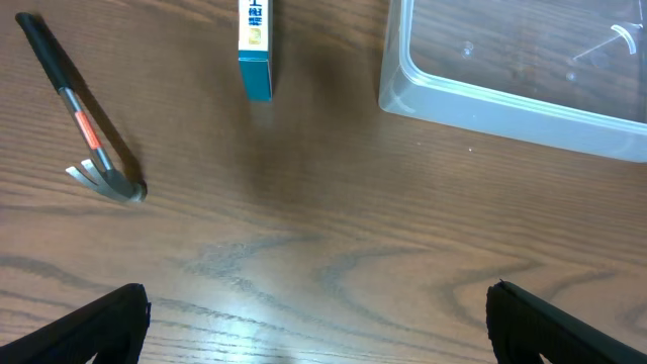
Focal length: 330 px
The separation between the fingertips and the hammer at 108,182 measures 22 centimetres.
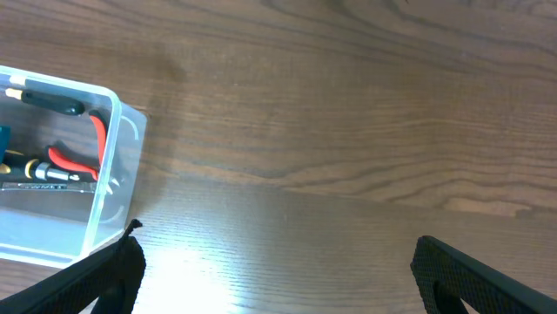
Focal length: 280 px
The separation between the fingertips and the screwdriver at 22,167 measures 41 centimetres.
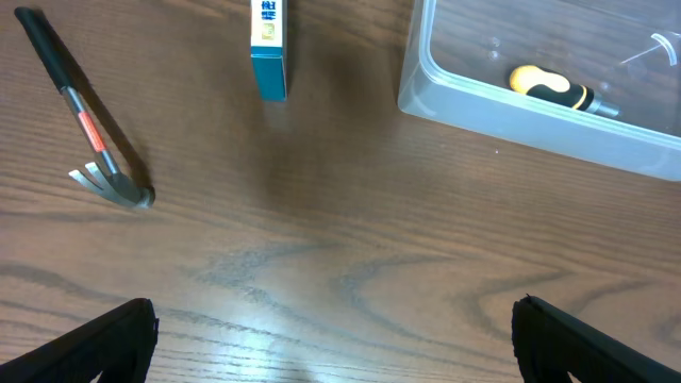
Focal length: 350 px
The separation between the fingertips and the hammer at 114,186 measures 22 centimetres.
